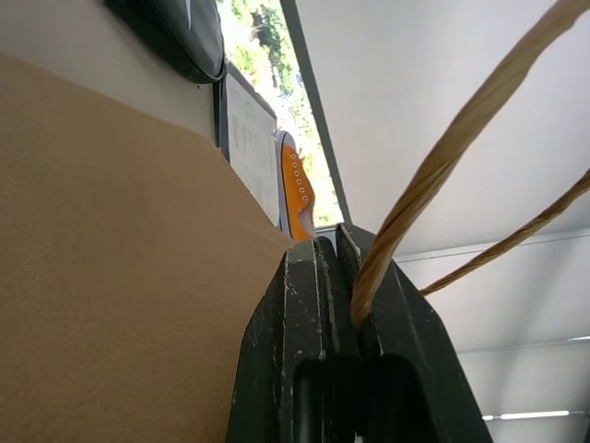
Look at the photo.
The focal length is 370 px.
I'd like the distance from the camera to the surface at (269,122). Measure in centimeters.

Around 64.2 cm.

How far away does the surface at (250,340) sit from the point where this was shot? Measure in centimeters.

Around 6.1 cm.

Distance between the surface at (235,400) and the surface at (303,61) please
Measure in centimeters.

Around 87.1 cm.

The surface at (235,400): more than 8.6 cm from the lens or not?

No.

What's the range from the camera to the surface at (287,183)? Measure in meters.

Around 0.731 m.

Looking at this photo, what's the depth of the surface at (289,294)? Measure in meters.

Around 0.066 m.

